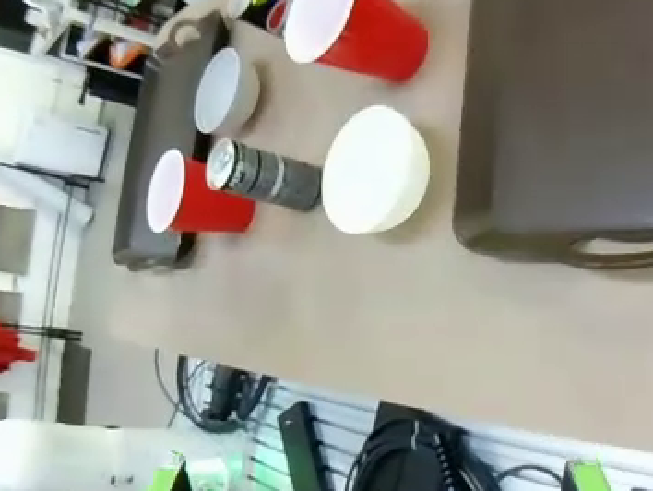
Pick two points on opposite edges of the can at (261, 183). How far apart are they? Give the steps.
True size ≈ 4.7 cm
Edges: (257, 200), (270, 154)
Size in pixels = √((270 − 257)² + (200 − 154)²) = 48 px
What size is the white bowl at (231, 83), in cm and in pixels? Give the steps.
True size ≈ 10.1 cm
Edges: (215, 131), (241, 54)
Size in pixels = √((241 − 215)² + (131 − 54)²) = 81 px
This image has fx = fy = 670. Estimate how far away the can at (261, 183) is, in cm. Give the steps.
Distance = focal length × true size ÷ size in pixels = 670 × 4.7 ÷ 48 = 65.6 cm
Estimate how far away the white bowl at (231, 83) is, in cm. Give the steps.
Distance = focal length × true size ÷ size in pixels = 670 × 10.1 ÷ 81 = 83.5 cm
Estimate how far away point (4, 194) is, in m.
3.600
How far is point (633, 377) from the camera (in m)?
0.411
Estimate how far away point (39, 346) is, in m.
3.821
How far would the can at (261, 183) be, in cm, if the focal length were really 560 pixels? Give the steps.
Distance = focal length × true size ÷ size in pixels = 560 × 4.7 ÷ 48 = 54.8 cm
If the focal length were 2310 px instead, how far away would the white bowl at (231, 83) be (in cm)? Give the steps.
Distance = focal length × true size ÷ size in pixels = 2310 × 10.1 ÷ 81 = 288.0 cm
